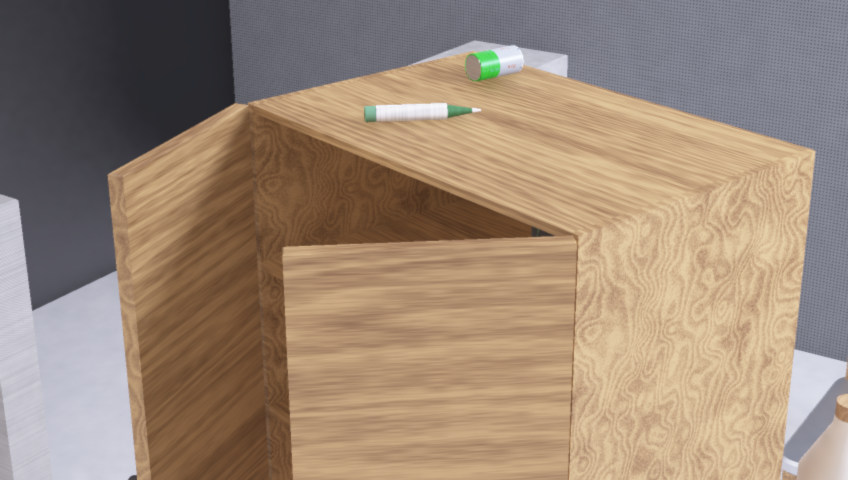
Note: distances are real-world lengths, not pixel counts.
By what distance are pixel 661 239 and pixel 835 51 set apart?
9.833 ft

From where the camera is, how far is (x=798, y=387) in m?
3.97

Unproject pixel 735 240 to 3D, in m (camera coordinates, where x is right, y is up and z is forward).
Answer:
(0.239, 0.000, 1.087)

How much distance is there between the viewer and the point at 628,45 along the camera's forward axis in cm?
415.9

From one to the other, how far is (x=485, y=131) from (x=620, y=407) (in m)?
0.27

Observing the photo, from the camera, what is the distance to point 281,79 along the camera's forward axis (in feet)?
16.19

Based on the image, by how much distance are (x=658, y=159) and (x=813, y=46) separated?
2.92m

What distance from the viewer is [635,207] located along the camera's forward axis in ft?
3.32

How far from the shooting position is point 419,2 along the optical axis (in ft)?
14.81

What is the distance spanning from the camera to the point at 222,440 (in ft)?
4.24

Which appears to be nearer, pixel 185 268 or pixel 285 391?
pixel 185 268

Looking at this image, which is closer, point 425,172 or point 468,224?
point 425,172

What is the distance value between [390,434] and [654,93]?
3.29m

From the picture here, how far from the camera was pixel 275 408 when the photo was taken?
1.36 metres

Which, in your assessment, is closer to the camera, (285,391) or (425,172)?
(425,172)

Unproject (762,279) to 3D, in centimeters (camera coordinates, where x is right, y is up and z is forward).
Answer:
(27.0, -3.1, 112.7)

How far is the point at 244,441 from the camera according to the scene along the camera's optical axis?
133.4 centimetres
